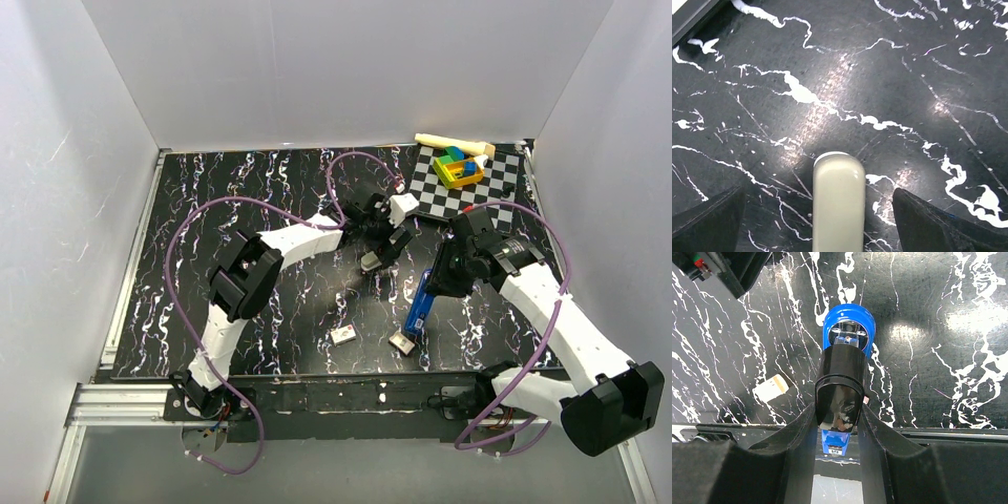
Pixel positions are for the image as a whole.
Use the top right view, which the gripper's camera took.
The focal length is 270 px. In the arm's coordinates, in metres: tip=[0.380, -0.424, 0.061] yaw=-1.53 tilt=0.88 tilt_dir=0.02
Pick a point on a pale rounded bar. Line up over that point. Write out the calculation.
Pale rounded bar: at (838, 228)
Where the gripper would land: (819, 193)
Gap right in the image ≈ 0.010 m
Gap up in the image ≈ -0.017 m
Image right, in the arm's axes = (cos(yaw), sin(yaw)) = (cos(-1.53), sin(-1.53)) = (0.041, -0.999)
Image up, in the arm's axes = (-sin(yaw), cos(yaw)) = (0.999, 0.041)
Move = gap right × image right + gap up × image up = 0.010 × (0.041, -0.999) + (-0.017) × (0.999, 0.041) = (-0.017, -0.011) m
New position = tip + move = (0.380, -0.424) + (-0.017, -0.011) = (0.363, -0.435) m
Length of the move = √((-0.017)² + (-0.011)²) = 0.02025 m
Lined up before the move (within 0.02 m)? 0.02025 ≥ 0.02, so no
